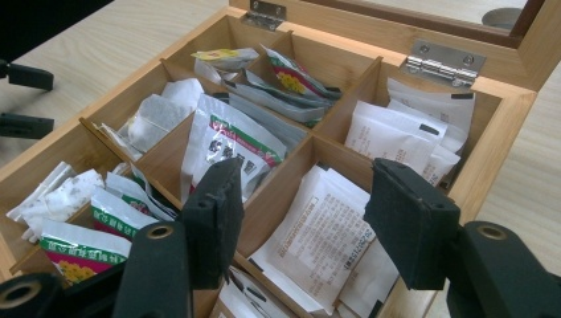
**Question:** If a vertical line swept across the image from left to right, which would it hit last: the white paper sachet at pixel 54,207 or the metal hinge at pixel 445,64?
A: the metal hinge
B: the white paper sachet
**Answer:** A

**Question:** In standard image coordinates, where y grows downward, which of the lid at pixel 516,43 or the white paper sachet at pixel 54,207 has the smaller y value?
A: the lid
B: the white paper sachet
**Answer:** A

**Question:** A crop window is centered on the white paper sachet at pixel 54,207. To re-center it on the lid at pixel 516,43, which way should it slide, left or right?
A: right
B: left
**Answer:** A

